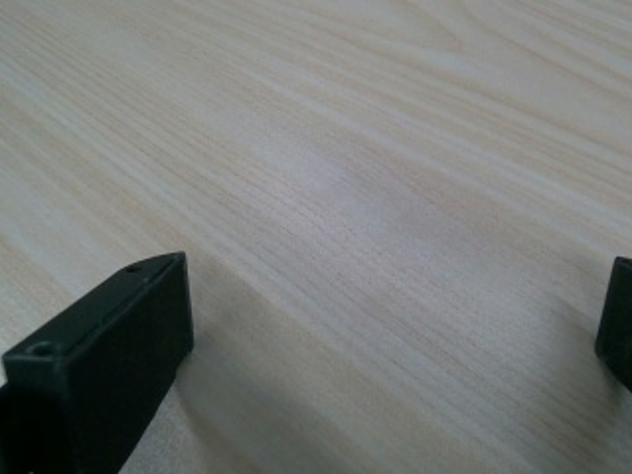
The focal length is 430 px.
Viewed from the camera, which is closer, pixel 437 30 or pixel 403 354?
pixel 403 354

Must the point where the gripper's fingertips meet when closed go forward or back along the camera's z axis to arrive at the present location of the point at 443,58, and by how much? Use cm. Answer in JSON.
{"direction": "forward", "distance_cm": 2.6}

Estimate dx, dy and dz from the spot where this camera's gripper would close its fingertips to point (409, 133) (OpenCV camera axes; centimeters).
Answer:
(1.0, -3.7, 1.3)

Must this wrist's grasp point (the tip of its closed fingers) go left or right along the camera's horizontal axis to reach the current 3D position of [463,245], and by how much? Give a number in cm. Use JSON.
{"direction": "right", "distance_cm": 2.0}

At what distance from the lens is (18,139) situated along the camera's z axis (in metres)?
0.133

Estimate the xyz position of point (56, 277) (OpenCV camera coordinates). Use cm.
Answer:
(-6.4, 1.0, 11.1)

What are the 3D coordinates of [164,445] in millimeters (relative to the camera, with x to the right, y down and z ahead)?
(-31, 44, 92)

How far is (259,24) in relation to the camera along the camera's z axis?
14.9 centimetres

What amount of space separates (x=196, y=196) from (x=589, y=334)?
104 mm

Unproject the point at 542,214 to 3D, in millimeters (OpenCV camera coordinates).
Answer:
(60, -6, 109)

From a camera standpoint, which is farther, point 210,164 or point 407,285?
point 210,164

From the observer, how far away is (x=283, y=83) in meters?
0.136

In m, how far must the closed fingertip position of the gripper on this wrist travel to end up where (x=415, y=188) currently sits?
0.022

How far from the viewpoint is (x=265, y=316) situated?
103 millimetres

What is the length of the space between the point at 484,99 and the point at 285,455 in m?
0.112

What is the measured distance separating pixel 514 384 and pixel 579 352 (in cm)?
1.8

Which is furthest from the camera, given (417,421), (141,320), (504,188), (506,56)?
(506,56)

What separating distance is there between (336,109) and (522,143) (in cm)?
5.6

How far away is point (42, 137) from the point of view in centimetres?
13.2

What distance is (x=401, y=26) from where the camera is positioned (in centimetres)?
14.5

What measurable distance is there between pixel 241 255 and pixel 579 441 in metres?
0.087

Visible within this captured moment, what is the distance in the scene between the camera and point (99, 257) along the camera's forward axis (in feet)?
0.370

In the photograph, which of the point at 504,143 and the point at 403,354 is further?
the point at 504,143

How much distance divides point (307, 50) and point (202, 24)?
1.52 inches

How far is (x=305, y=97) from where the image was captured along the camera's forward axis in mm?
133

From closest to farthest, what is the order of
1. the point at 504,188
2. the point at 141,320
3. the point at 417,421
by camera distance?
the point at 141,320, the point at 417,421, the point at 504,188

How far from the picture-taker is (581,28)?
14.0 centimetres
